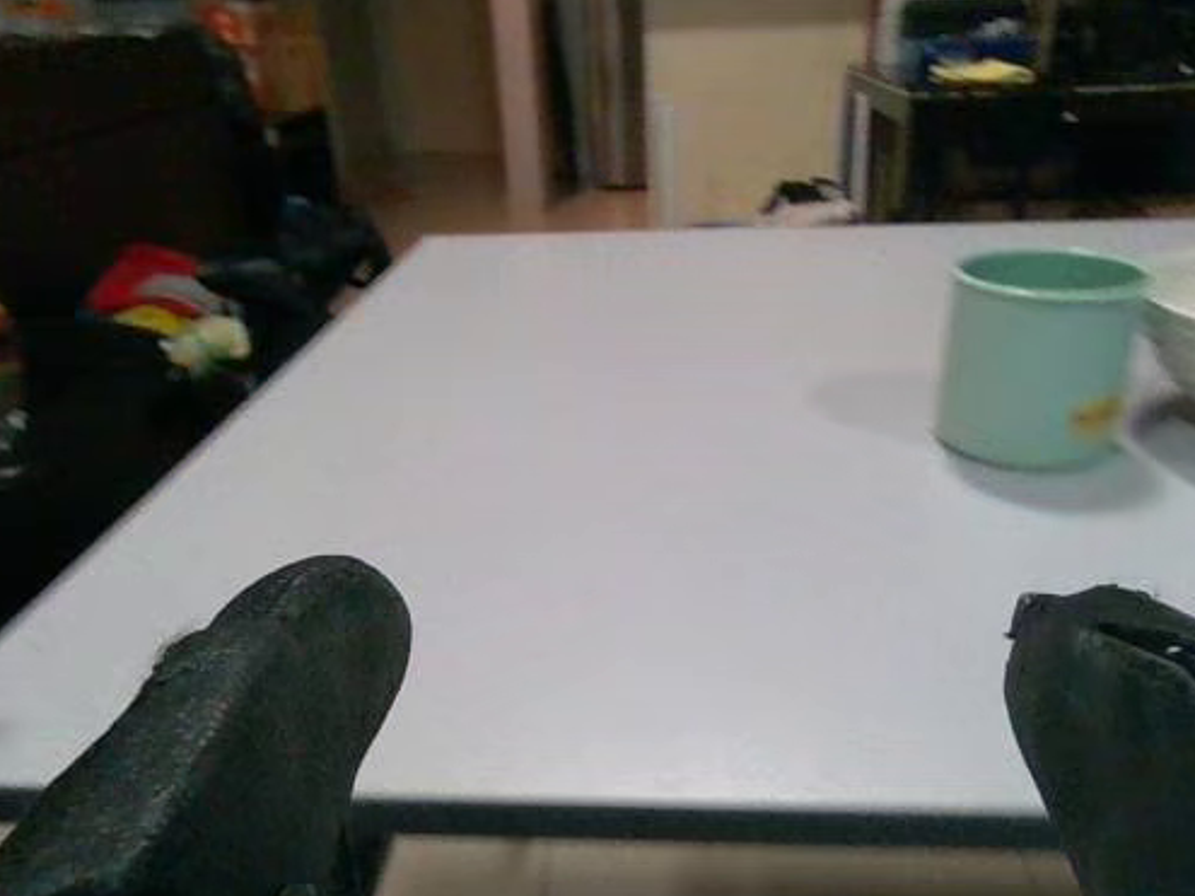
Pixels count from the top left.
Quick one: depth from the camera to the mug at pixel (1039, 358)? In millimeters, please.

395 millimeters

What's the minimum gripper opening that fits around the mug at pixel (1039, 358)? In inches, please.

2.9 inches

